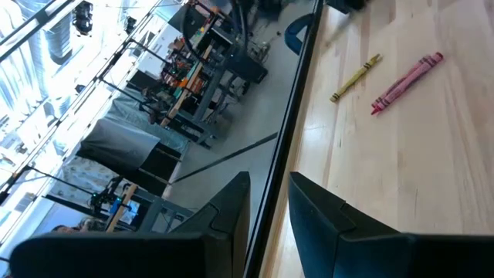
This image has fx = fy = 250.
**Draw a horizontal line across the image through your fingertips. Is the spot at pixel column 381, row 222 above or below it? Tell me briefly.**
In the image, the spot at pixel column 381, row 222 is below the fingertips.

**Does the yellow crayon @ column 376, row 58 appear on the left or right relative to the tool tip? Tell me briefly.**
Right!

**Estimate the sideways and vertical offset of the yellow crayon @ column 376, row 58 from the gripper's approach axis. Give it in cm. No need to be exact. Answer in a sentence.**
It's 17 centimetres right and 5 centimetres up in the gripper's frame.

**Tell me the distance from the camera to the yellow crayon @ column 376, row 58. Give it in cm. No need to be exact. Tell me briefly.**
About 36 centimetres from the camera.

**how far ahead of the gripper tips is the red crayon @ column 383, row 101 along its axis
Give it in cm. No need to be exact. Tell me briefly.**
The red crayon @ column 383, row 101: 21 centimetres.

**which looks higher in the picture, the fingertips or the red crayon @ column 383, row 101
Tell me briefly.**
In the picture, the red crayon @ column 383, row 101 appears higher than the fingertips.

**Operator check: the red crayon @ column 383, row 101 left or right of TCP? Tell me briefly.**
Right, that's it.

